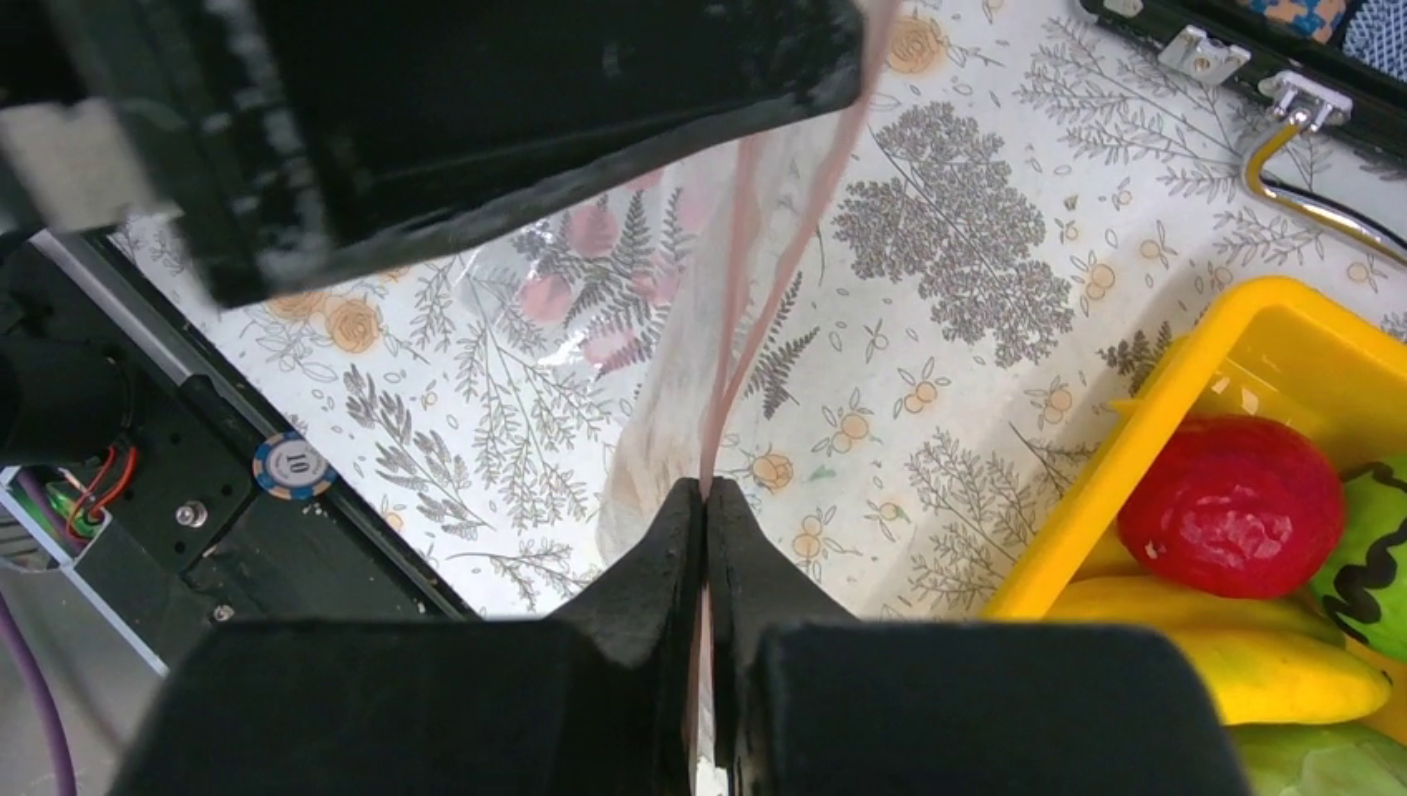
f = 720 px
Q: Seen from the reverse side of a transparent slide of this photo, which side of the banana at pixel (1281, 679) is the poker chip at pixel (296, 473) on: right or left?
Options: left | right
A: right
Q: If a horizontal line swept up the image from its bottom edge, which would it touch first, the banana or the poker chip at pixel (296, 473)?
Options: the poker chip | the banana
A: the banana
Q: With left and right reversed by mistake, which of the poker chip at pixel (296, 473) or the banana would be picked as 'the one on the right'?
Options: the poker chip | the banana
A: the poker chip
